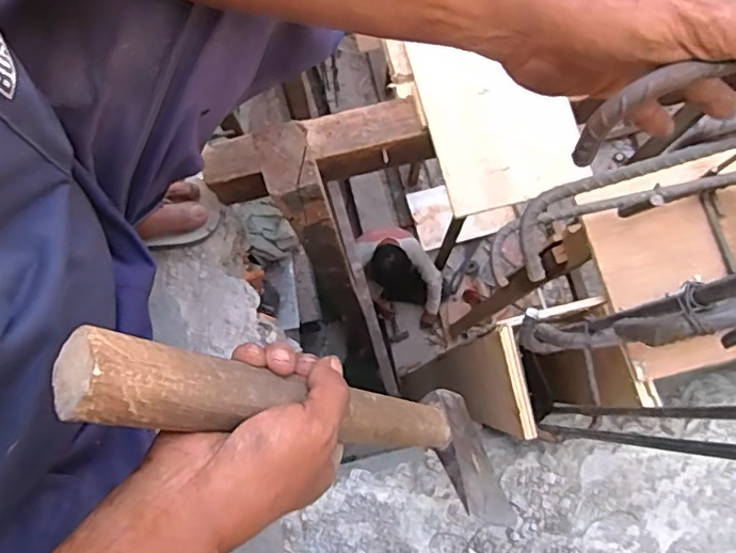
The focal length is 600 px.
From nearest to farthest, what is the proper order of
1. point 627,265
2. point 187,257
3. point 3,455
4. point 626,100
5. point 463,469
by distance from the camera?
point 626,100 → point 3,455 → point 463,469 → point 627,265 → point 187,257

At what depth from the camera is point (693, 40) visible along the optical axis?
0.815 ft

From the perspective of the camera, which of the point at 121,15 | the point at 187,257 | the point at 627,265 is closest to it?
the point at 121,15

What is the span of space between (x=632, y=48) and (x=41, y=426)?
13.25 inches

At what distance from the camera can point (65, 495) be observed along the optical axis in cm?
35.5

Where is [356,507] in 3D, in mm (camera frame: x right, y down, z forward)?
(-12, 253, 655)

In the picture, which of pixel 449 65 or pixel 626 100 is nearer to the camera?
pixel 626 100

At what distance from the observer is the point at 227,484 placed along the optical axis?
0.275m

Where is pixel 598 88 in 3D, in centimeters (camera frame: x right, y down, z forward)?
(12.1, -9.9, 31.4)

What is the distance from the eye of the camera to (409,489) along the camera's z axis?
68.1 centimetres

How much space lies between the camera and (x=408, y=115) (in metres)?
0.651

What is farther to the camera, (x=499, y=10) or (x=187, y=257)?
(x=187, y=257)

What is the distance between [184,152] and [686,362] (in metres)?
0.474

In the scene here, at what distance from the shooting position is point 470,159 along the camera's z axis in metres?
0.621

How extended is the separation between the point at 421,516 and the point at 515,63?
0.507 metres

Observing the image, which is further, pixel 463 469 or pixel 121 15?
pixel 463 469

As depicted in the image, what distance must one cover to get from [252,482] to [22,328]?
13.1 centimetres

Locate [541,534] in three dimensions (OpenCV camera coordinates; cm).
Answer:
(18.3, 27.2, 63.1)

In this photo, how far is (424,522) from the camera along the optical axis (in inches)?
25.39

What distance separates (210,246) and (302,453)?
0.426 metres

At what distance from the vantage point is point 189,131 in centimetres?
40.9

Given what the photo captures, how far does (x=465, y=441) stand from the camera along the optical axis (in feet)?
1.520

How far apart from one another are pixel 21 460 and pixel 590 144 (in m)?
0.331
